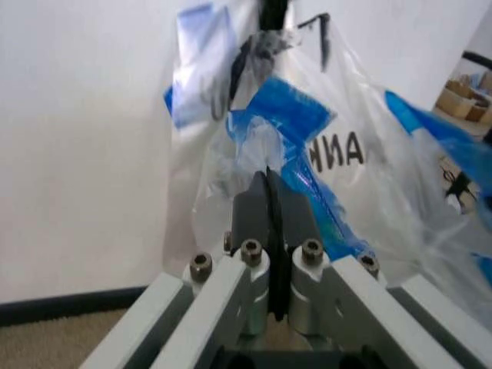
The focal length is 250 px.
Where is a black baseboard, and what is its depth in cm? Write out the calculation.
Location: (44, 309)
Edge pixels: (71, 295), (74, 315)
Apparent size = sqrt((74 - 71)**2 + (315 - 295)**2) = 20 px
Real size ~ 4.1 cm
Distance = focal length * real size / apparent size = 250 * 4.1 / 20 = 51.2 cm
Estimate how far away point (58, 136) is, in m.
0.374
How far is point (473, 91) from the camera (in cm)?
332.6
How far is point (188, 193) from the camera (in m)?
0.398
